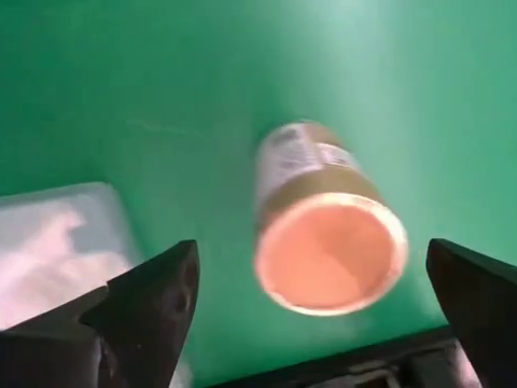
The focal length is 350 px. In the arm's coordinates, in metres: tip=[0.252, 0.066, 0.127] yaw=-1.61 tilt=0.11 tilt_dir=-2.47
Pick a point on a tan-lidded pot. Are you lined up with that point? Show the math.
Tan-lidded pot: pixel (326, 229)
Going straight down, the gripper lands at: (308, 211)
Error right in the picture: about 0.007 m
Error up in the picture: about -0.009 m
Picture right, in the arm's axes = (cos(yaw), sin(yaw)) = (cos(-1.61), sin(-1.61)) = (-0.039, -0.999)
Picture up, in the arm's axes = (-sin(yaw), cos(yaw)) = (0.999, -0.039)
Move = error right * picture right + error up * picture up = 0.007 * (-0.039, -0.999) + (-0.009) * (0.999, -0.039) = (-0.009, -0.007) m
Target = tip + move = (0.252, 0.066) + (-0.009, -0.007) = (0.243, 0.059) m
Length of the move = sqrt((-0.009)^2 + (-0.007)^2) = 0.011 m
Lined up (within 0.02 m)? 0.011 < 0.02, so yes
